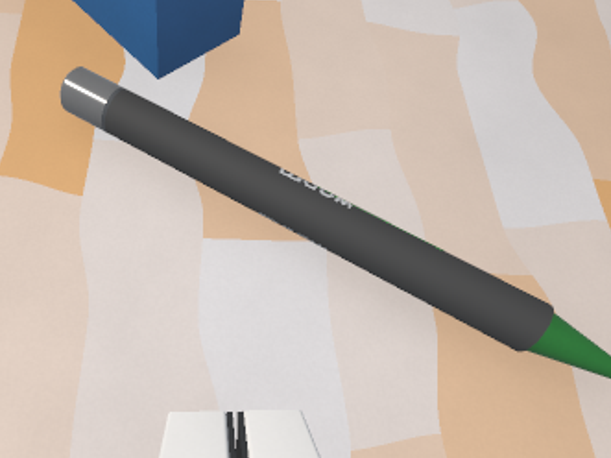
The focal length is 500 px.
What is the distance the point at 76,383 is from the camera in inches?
3.48

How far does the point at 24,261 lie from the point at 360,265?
74 millimetres

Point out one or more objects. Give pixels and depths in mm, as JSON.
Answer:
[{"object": "marker", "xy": [338, 226], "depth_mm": 111}]

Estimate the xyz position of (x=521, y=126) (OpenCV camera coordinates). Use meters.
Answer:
(0.056, -0.026, 0.156)

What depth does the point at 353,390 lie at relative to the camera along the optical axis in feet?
0.336

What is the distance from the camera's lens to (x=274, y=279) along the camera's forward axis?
0.367 ft

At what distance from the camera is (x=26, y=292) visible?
95mm

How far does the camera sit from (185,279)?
0.106 m

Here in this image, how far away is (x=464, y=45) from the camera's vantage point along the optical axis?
0.170m

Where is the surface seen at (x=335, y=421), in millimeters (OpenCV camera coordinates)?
(5, 39, 98)

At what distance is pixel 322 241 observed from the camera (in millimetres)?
113

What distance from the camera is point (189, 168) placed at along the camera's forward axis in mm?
115
